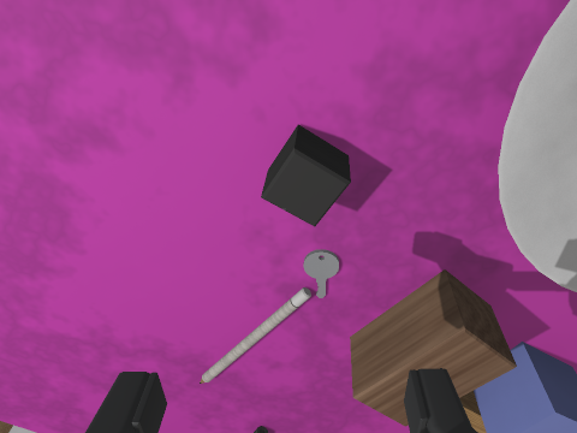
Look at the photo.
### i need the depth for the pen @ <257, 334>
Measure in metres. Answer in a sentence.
The z-distance from the camera to the pen @ <257, 334> is 0.31 metres.

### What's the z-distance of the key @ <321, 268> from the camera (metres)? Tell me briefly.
The key @ <321, 268> sits 0.28 metres from the camera.

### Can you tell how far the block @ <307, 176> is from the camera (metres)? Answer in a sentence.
Relative to the camera, the block @ <307, 176> sits at a depth of 0.21 metres.

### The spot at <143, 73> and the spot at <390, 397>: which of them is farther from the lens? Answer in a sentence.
Checking the spot at <143, 73> against the spot at <390, 397>, the farther from the camera turns out to be the spot at <390, 397>.

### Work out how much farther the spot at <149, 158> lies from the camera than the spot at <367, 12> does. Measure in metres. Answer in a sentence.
The distance from the camera to the spot at <149, 158> exceeds that to the spot at <367, 12> by 0.05 metres.

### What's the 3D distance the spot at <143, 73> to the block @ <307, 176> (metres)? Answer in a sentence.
As the crow flies, the spot at <143, 73> to the block @ <307, 176> is 0.10 metres.

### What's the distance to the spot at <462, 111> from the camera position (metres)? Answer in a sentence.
The photo places the spot at <462, 111> at a depth of 0.21 metres.

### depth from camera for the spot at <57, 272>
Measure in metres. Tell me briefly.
The depth of the spot at <57, 272> is 0.30 metres.

